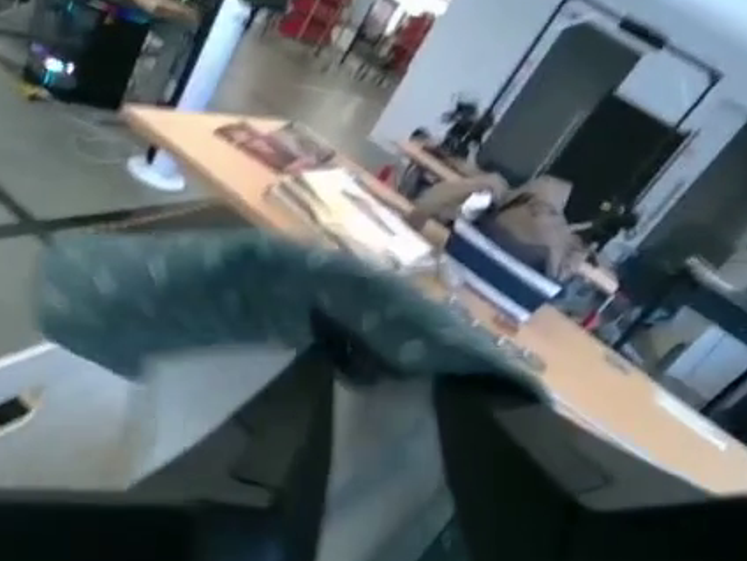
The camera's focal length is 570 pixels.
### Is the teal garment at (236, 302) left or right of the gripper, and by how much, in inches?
For the teal garment at (236, 302): 1.2 inches to the left.

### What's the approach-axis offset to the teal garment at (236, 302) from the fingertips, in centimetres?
1.9 centimetres.

